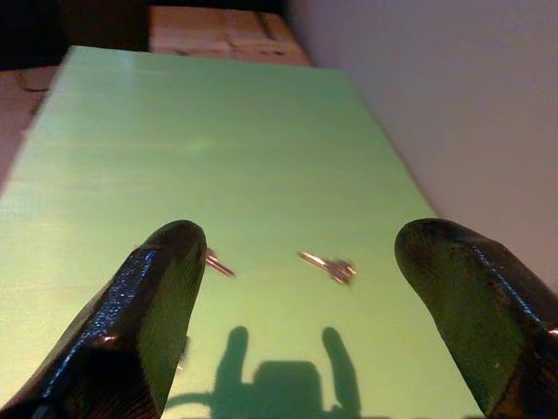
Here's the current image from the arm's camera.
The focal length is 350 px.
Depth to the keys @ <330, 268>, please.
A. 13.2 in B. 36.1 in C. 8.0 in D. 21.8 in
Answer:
A.
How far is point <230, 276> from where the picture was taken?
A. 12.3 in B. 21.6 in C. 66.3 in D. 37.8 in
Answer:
A.
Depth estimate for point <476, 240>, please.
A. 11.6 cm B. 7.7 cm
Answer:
B.
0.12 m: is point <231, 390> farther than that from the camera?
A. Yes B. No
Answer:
A.
